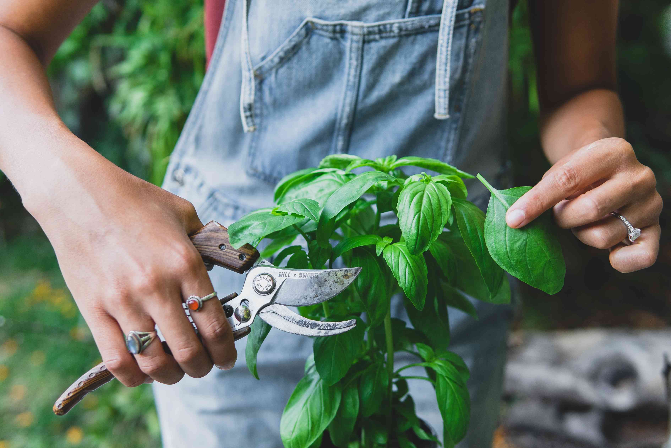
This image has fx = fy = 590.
The longest side of the pruning shears @ (249, 301) is approximately 19.8 cm.
From the image, the width of the pruning shears @ (249, 301) is estimated at 6.8 cm.
The segment joining the plant stem @ (388, 364) and the pruning shears @ (249, 301) has a length of 10.4 cm.
Along the camera's viewing axis, the pruning shears @ (249, 301) is 35.4 cm out.
